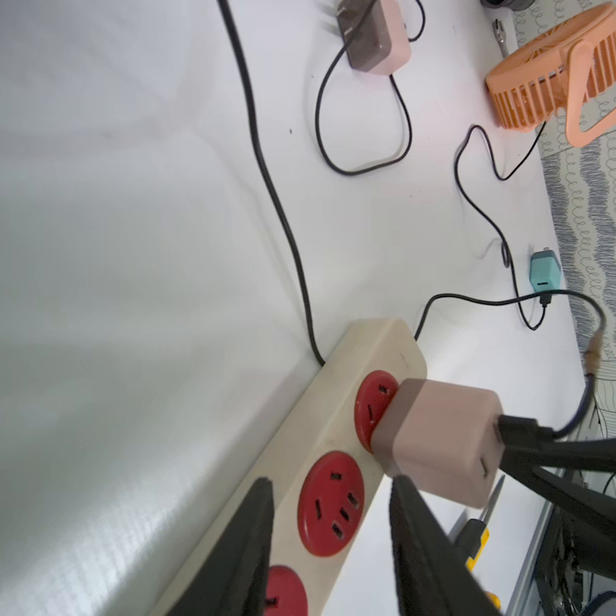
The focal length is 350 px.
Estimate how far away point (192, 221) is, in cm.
14.2
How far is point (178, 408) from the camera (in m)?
0.131
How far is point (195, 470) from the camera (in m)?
0.132
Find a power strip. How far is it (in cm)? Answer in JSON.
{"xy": [378, 345], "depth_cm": 16.6}
